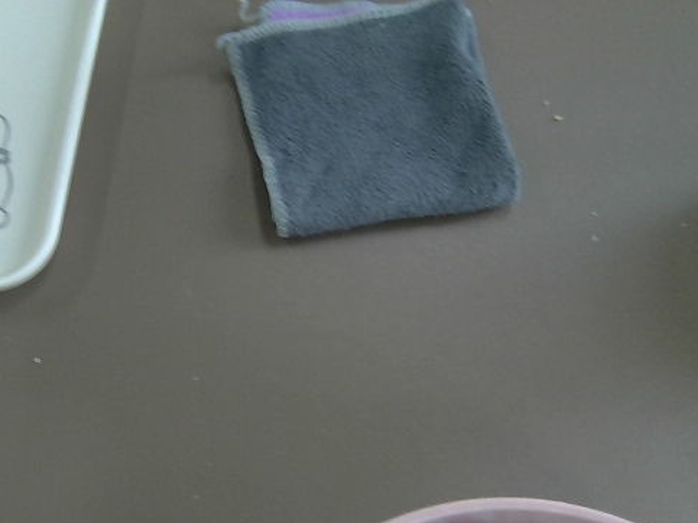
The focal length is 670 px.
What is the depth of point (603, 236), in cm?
33.3
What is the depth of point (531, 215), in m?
0.335
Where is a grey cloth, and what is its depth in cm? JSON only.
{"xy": [370, 113], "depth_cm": 33.9}
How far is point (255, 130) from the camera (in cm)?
33.7
